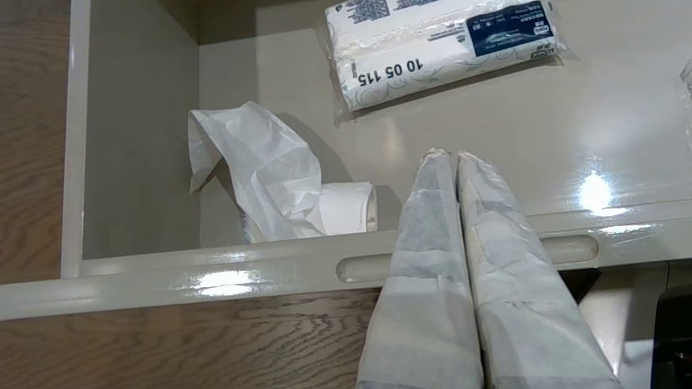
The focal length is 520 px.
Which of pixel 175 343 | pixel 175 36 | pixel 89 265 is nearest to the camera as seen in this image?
pixel 89 265

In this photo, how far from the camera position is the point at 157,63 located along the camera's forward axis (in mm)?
465

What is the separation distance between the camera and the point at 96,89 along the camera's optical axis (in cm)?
38.4

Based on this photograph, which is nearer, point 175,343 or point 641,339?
point 641,339

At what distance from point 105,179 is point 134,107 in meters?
0.072

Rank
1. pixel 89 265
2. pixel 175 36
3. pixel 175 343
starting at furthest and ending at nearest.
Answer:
pixel 175 343, pixel 175 36, pixel 89 265

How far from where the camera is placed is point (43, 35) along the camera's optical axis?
3.752 feet

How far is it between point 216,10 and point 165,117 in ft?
0.478

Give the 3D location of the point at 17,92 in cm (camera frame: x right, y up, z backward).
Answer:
(-66.0, 20.6, -112.6)

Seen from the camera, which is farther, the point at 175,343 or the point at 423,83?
the point at 175,343

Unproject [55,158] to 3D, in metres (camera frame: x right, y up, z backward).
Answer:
(-0.555, 0.069, -1.066)

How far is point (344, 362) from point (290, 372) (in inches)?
3.66

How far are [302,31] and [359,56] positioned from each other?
3.59 inches

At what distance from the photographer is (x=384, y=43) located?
0.458 m

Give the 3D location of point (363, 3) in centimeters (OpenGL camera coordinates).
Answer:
(1.8, 17.7, -47.7)

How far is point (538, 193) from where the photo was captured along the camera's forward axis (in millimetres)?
436

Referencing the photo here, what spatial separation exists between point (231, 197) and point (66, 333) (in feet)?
2.205

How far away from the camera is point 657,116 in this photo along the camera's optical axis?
0.426 m

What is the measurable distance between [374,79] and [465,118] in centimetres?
9.2

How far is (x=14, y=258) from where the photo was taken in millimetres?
1045

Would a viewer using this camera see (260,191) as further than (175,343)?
No

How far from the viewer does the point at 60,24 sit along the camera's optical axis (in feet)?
3.742

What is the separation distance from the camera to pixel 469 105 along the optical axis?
468 mm
